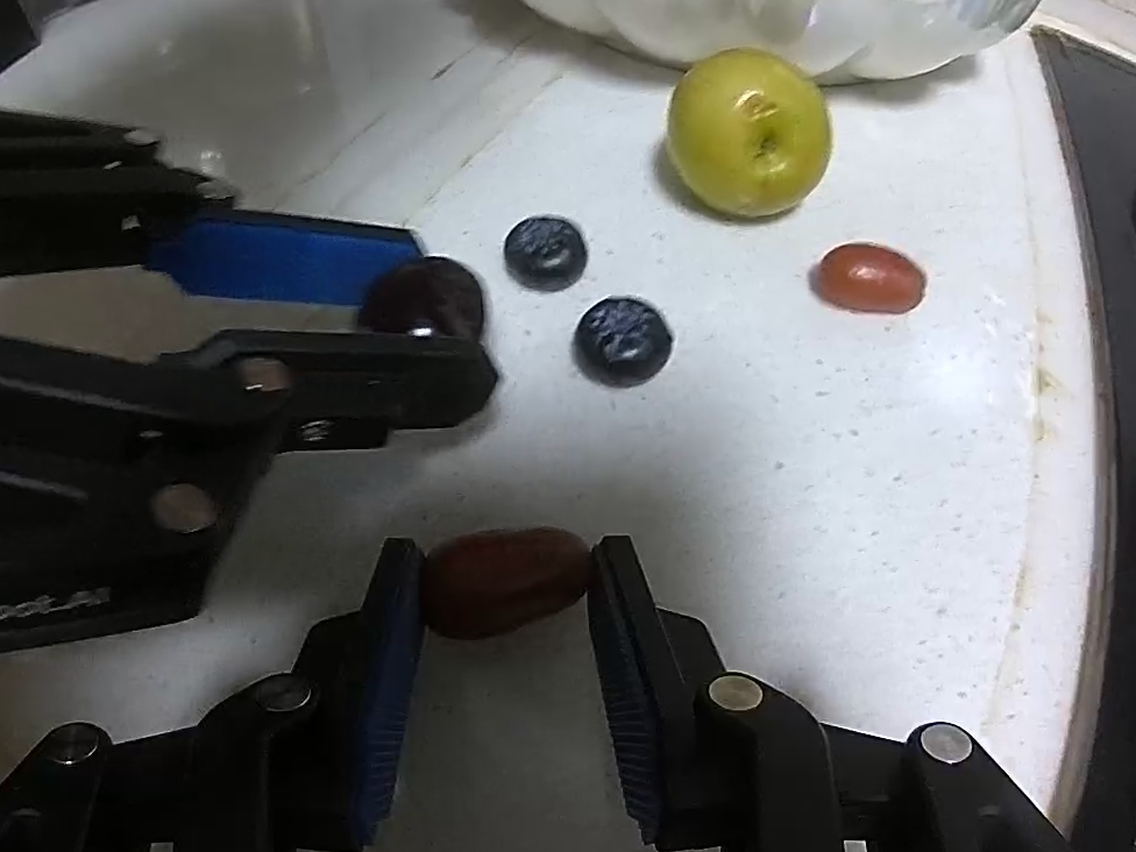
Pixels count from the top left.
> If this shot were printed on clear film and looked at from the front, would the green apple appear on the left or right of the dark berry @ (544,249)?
right
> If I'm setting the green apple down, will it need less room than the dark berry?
no
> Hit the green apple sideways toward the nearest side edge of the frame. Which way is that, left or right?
right
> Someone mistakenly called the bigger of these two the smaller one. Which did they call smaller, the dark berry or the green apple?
the green apple
